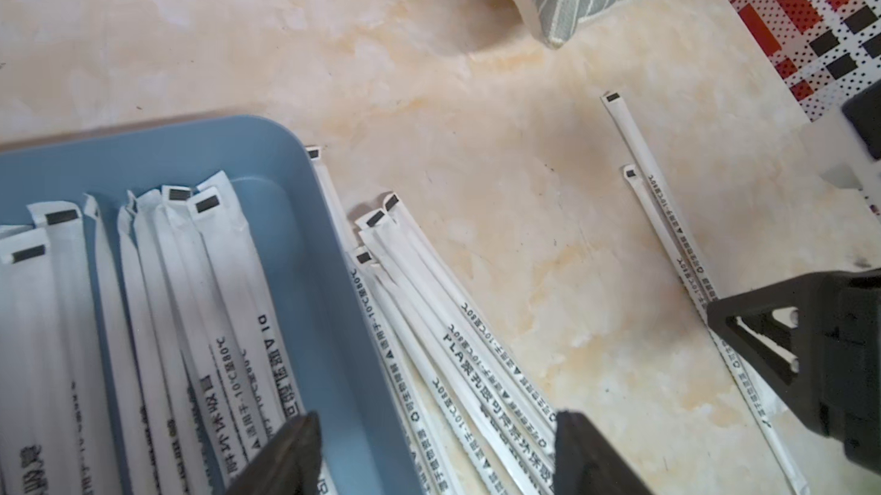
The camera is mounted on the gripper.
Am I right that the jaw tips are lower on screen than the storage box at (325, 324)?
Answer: yes
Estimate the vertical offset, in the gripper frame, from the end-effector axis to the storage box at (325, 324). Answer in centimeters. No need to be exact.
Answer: down: 4 cm
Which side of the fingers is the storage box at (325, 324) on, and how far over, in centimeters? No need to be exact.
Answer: left: 5 cm
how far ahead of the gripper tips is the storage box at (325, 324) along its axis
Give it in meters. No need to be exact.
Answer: 0.08 m
